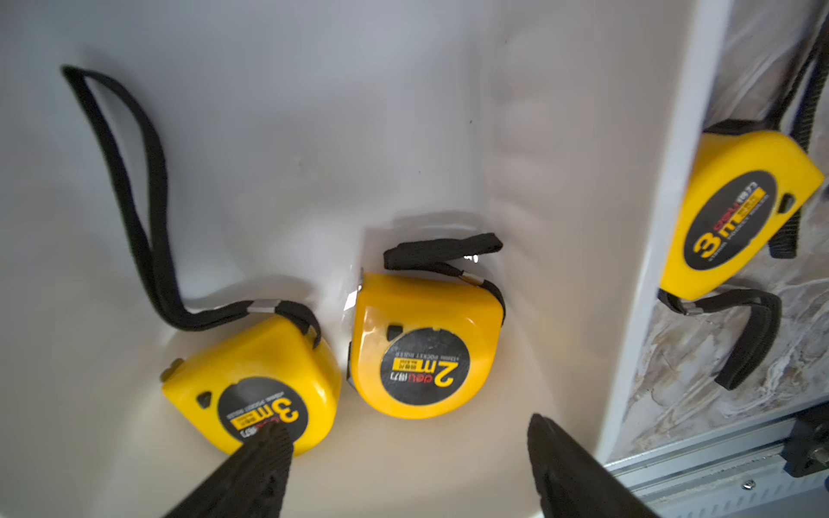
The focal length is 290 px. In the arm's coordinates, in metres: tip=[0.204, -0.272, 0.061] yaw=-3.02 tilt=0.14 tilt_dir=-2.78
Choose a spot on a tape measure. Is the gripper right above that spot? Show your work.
Tape measure: at (427, 326)
Spot straight below the gripper: (402, 383)
Error right in the picture ≈ 0.010 m
Error up in the picture ≈ 0.024 m
Picture right, in the arm's axes = (cos(yaw), sin(yaw)) = (cos(-3.02), sin(-3.02)) = (-0.993, -0.121)
Picture up, in the arm's axes = (-sin(yaw), cos(yaw)) = (0.121, -0.993)
Move = error right · picture right + error up · picture up = 0.010 · (-0.993, -0.121) + 0.024 · (0.121, -0.993) = (-0.007, -0.025) m
Goal = tip + move = (0.204, -0.272) + (-0.007, -0.025) = (0.197, -0.297) m
Length of the move = √((-0.007)² + (-0.025)²) = 0.026 m
Lined up (within 0.02 m)? 0.026 ≥ 0.02, so no
